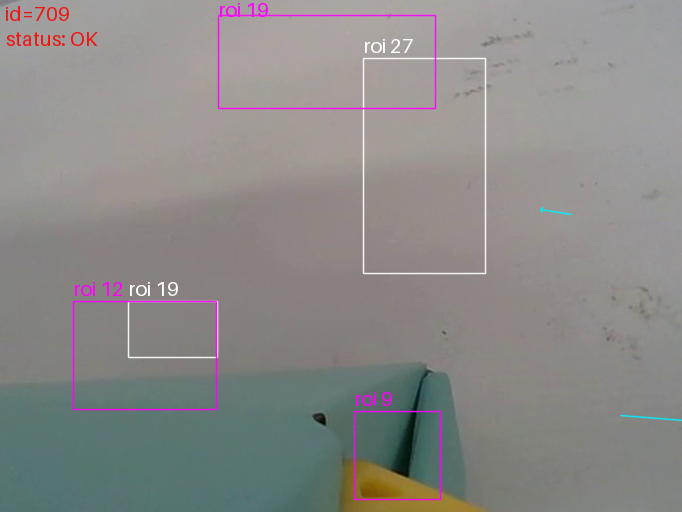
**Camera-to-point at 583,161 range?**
~22.8 centimetres.

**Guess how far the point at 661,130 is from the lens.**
~22.7 centimetres.

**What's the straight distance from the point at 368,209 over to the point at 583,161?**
~8.3 centimetres.

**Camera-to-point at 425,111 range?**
~25.7 centimetres.

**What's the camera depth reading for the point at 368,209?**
~23.9 centimetres.

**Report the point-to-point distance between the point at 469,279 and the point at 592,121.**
~8.3 centimetres.

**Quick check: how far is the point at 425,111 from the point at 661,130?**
~9.1 centimetres.

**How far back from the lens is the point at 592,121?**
~23.6 centimetres.

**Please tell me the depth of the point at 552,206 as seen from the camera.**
~22.2 centimetres.

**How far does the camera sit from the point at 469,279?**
~21.5 centimetres.

